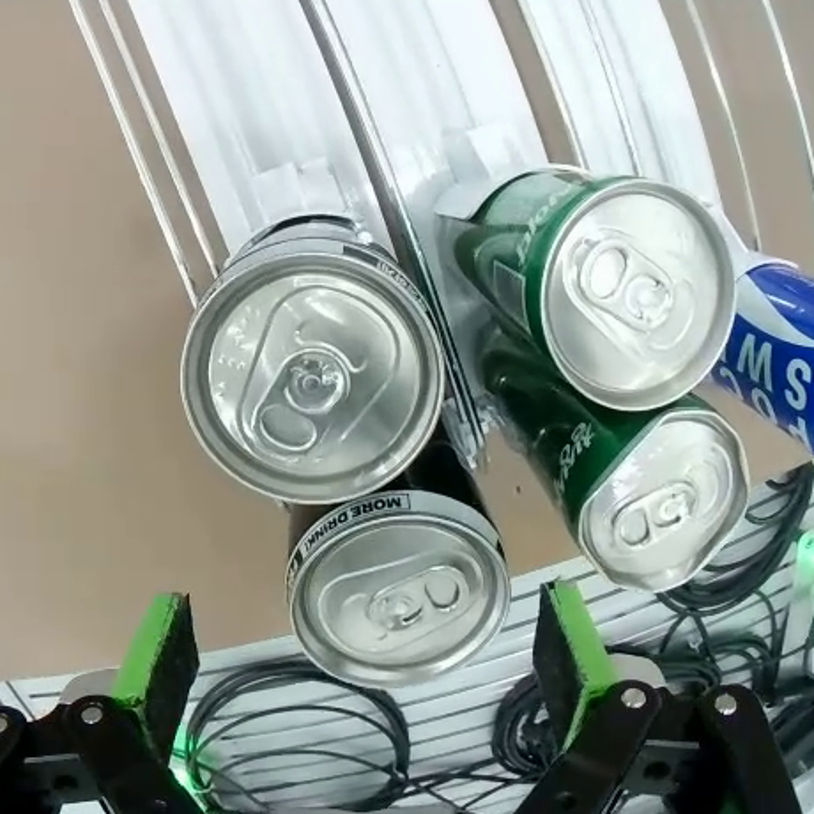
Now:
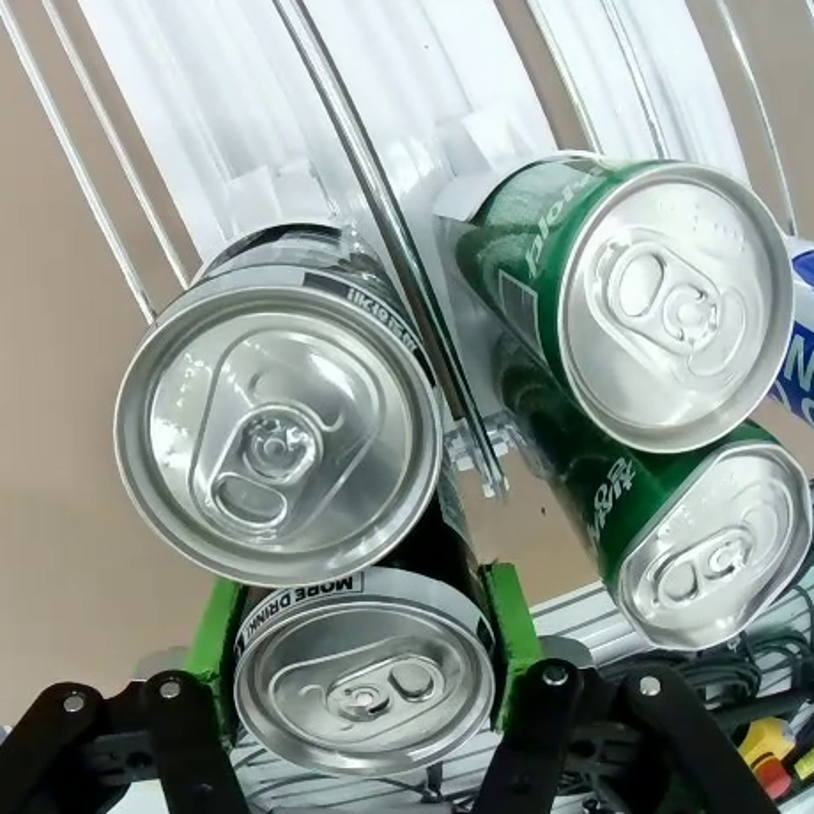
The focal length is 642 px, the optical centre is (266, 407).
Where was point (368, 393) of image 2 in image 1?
[388, 343]
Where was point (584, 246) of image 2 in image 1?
[564, 241]
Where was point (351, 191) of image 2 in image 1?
[362, 189]
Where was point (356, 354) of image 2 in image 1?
[380, 311]
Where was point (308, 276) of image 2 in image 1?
[346, 248]
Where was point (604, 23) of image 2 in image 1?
[598, 54]
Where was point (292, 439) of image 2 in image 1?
[326, 377]
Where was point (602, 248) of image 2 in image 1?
[578, 243]
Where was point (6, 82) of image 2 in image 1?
[51, 66]
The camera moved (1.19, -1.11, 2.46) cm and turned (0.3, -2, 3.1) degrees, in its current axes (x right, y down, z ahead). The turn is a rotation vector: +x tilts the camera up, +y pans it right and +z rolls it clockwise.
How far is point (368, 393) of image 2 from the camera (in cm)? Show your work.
Match in image 1: (388, 343)
Lens distortion: small
Without the rotation = (388, 343) rotated by (-0.3, 2, -3.1) degrees = (408, 339)
Shift in y = 339 - 393 = -54 px
Pixels from centre = 339 - 407 = -68 px
Depth = (focal length * move down - pixels from centre * move ahead) / shift = (642 * (-1.11) - (-68) * 2.46) / (-54) = (-712.62 - (-167.28)) / (-54) = -545.34 / (-54) = 10.1 cm
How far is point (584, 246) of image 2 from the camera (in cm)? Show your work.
Match in image 1: (564, 241)
Lens distortion: too large to triangulate
Depth: about 9.2 cm
